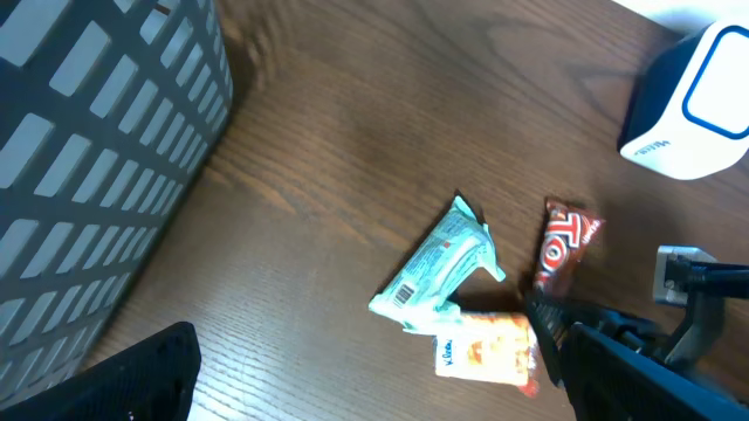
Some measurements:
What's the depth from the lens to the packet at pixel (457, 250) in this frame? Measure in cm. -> 31.5cm
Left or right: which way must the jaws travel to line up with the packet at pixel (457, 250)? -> right
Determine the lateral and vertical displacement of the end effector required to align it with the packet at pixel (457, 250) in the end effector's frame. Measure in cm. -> right: 6.7cm and down: 9.6cm
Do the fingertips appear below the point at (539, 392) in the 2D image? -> no
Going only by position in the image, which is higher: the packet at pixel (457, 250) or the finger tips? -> the packet at pixel (457, 250)
